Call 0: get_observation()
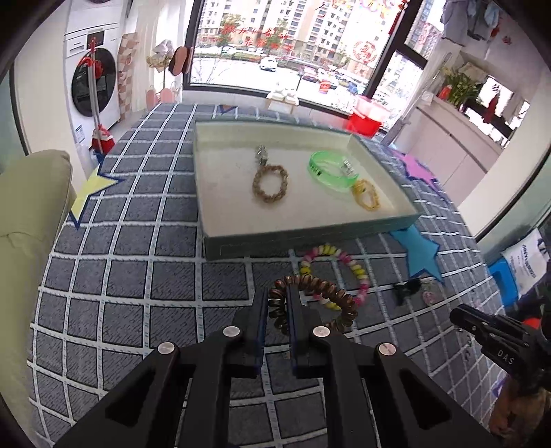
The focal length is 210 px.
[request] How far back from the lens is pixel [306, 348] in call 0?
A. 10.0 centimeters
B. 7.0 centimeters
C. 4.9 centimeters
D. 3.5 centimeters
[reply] B
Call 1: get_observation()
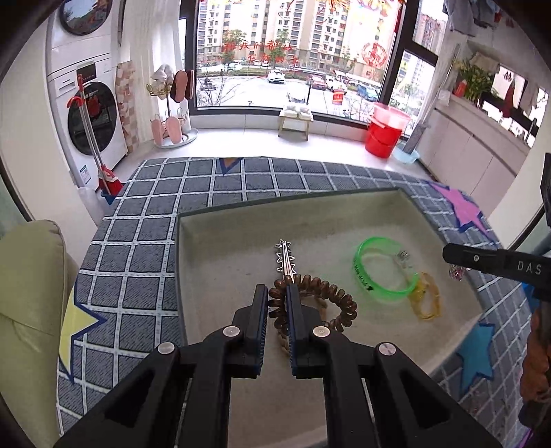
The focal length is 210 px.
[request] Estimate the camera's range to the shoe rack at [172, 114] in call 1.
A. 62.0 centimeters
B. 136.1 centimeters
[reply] B
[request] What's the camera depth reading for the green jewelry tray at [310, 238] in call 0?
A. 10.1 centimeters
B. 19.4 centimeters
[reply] B
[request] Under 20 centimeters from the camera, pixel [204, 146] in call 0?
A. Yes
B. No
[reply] B
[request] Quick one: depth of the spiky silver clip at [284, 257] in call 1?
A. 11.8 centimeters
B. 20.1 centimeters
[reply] B
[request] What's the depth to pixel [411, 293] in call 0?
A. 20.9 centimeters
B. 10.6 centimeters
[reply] A
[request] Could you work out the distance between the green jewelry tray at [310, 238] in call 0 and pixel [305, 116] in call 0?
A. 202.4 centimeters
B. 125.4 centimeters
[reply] A
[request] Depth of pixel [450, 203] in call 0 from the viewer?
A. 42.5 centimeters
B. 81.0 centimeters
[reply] A
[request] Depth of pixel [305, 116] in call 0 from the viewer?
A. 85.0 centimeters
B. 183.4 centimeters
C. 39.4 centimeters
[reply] B
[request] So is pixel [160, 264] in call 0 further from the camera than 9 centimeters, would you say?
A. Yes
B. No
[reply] A
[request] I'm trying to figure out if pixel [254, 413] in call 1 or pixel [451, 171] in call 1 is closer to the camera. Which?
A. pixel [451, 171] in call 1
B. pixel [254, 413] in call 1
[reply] B
